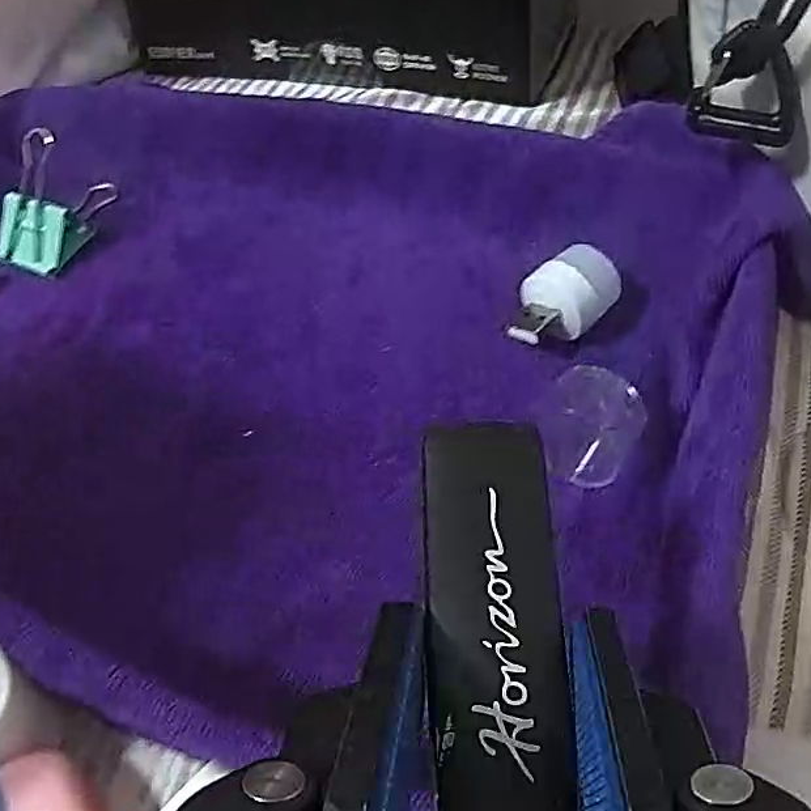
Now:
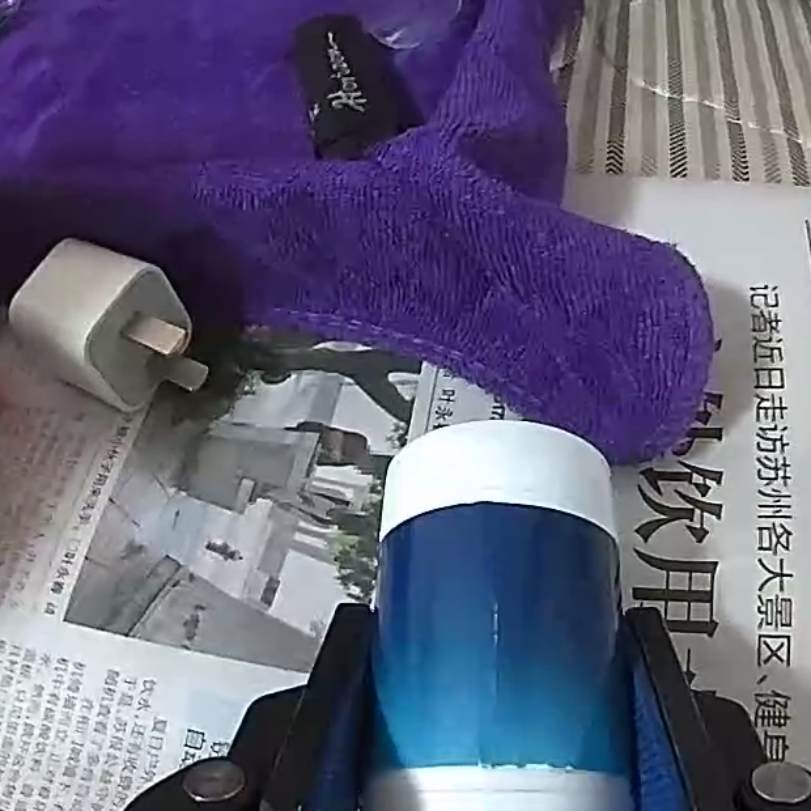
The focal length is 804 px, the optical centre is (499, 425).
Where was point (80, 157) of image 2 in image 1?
[193, 538]
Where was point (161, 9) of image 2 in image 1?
[284, 292]
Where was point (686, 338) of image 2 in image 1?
out of view
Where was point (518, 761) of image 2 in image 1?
out of view
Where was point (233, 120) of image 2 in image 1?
[376, 552]
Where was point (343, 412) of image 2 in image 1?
out of view
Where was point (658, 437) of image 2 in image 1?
out of view
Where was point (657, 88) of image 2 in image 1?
out of view
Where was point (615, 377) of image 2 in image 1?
out of view
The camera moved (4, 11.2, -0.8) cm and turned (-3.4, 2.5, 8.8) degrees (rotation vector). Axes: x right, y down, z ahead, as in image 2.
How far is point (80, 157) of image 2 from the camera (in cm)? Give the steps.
Match in image 1: (193, 538)
Lens distortion: too large to triangulate
Estimated depth ≈ 20.9 cm
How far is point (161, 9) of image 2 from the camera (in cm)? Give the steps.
Match in image 1: (284, 292)
Lens distortion: too large to triangulate
Estimated depth ≈ 25.7 cm
